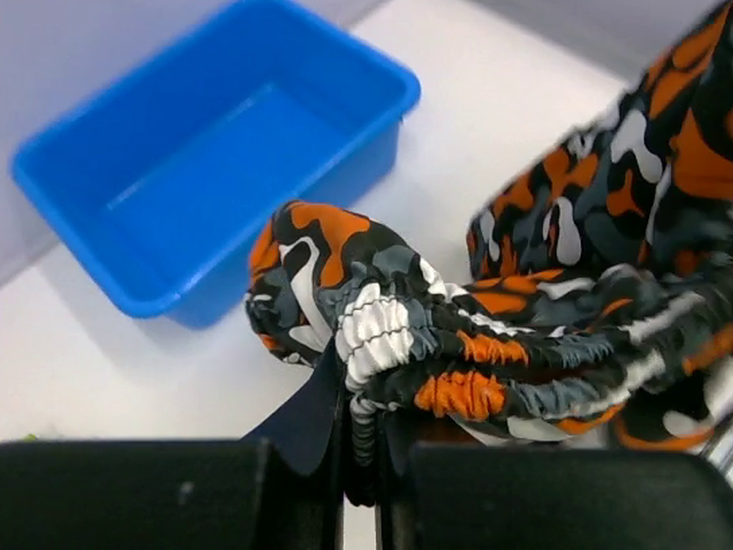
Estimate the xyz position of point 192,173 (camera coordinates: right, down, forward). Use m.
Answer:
(-0.242, -0.141, 0.737)

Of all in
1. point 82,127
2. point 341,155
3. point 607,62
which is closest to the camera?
point 341,155

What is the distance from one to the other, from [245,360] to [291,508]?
0.550 metres

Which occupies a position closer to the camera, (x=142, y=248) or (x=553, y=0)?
(x=142, y=248)

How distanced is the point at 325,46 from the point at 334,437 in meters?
0.652

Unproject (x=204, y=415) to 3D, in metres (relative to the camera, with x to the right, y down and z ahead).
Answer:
(-0.171, 0.149, 0.555)

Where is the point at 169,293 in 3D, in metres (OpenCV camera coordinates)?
(-0.185, 0.017, 0.497)

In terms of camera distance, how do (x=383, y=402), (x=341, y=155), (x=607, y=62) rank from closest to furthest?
(x=383, y=402) → (x=341, y=155) → (x=607, y=62)

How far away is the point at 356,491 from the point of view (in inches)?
4.34

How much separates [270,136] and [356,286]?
669mm

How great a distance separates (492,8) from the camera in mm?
827

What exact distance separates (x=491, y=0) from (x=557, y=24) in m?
0.117

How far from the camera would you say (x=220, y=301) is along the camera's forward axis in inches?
22.80

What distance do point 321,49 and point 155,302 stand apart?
0.380 meters

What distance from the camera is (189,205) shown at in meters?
0.711

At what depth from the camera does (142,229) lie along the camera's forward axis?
70.2cm

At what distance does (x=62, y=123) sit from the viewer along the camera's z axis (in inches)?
24.77

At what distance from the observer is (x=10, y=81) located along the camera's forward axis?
0.578 meters

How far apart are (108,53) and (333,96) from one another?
275 mm

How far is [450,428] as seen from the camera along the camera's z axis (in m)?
0.089

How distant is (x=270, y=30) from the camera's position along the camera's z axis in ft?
2.345

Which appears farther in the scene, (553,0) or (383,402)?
(553,0)
